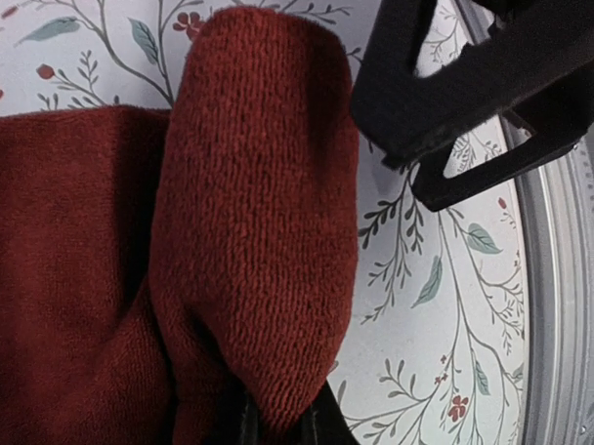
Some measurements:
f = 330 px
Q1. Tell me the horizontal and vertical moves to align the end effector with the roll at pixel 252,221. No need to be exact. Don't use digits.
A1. left by one centimetre and up by six centimetres

